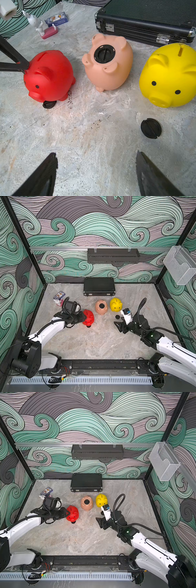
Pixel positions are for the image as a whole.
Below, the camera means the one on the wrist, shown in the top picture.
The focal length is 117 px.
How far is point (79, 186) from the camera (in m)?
0.210
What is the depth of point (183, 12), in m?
0.321
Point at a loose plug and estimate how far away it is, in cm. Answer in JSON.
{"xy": [151, 128], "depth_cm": 23.7}
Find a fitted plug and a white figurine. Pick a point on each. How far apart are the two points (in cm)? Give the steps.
Fitted plug: at (104, 53), depth ≈ 24.1 cm
White figurine: at (36, 24), depth ≈ 45.6 cm
Difference in the image plane ≈ 29.8 cm
Depth difference = 45.6 - 24.1 = 21.5 cm
Straight-line distance = √(difference in the image plane² + depth difference²) = √(29.8² + 21.5²) = 36.7 cm
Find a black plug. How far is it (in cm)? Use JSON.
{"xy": [49, 104], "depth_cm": 30.7}
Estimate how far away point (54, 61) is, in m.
0.260
